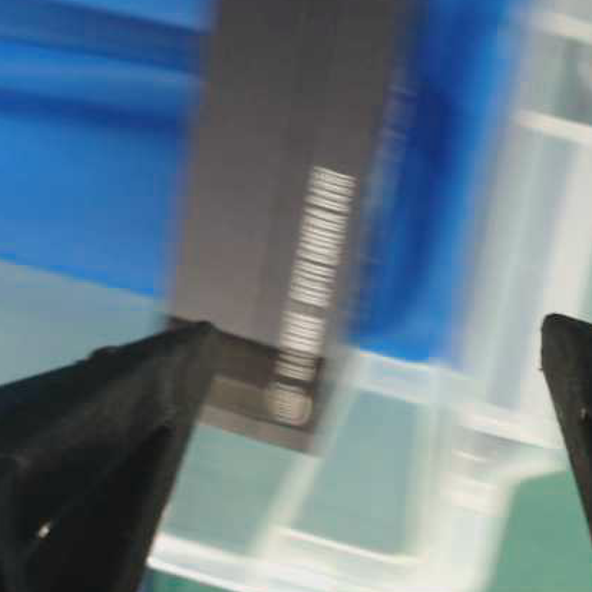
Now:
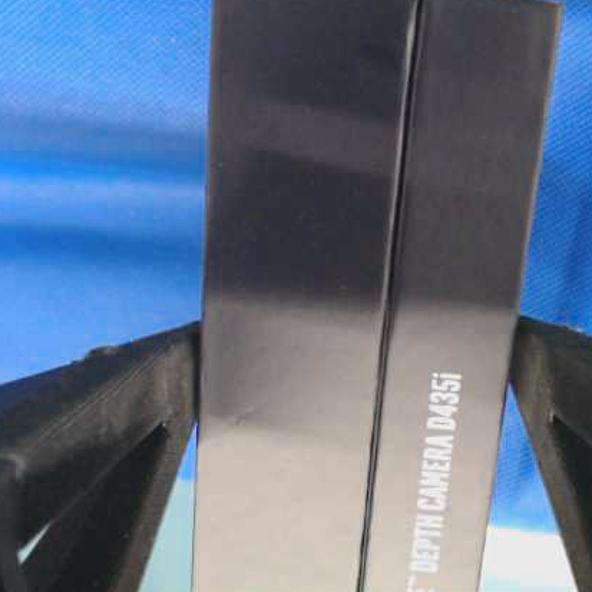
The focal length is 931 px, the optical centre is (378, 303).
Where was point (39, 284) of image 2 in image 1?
[79, 157]
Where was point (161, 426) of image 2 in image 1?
on the gripper
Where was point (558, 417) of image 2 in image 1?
on the gripper
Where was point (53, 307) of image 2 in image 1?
[88, 174]
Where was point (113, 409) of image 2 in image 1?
on the gripper
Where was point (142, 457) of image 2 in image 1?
on the gripper
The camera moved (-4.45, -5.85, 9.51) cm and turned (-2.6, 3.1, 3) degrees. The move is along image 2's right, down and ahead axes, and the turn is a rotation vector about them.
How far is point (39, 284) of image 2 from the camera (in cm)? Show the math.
Match in image 1: (79, 157)
Lens distortion: small
Without the rotation = (79, 157) rotated by (2.6, -3.1, -3) degrees = (11, 128)
Disparity in y = 128 − 284 = -156 px
Pixels from centre = 128 − 303 = -175 px
Depth = (focal length × move down − pixels from centre × move ahead) ÷ disparity = (931 × (-5.85) − (-175) × 9.51) ÷ (-156) = (-5446.35 − (-1664.25)) ÷ (-156) = -3782.1 ÷ (-156) = 24.2 cm
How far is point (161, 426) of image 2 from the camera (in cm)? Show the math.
Match in image 1: it moves with the camera, so can't triangulate
Depth by eye ≈ 13.0 cm
